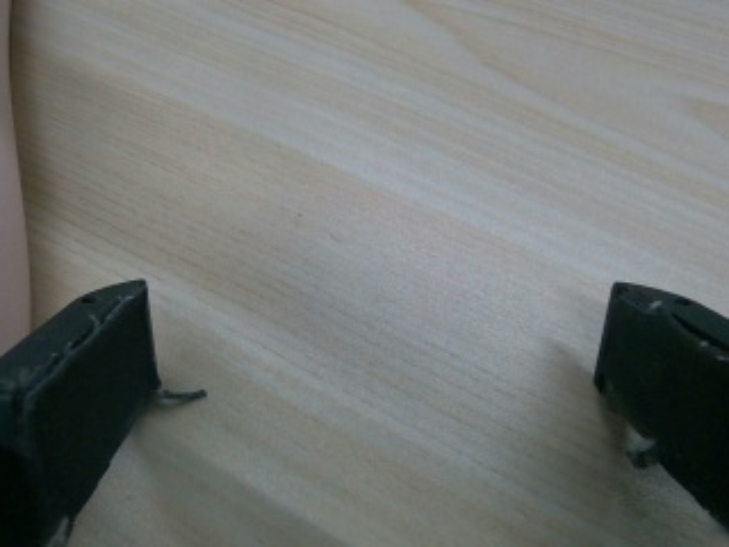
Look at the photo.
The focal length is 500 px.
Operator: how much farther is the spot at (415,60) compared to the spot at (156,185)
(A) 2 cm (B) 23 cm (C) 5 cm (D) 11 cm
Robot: (A)
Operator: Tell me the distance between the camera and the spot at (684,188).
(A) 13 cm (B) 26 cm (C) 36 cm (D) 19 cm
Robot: (A)
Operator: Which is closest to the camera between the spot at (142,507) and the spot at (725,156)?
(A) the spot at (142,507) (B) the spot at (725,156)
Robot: (A)
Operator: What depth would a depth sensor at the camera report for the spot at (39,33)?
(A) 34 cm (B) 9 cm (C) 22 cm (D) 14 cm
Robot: (D)
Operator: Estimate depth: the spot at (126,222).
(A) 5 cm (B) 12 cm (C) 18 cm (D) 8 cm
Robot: (B)
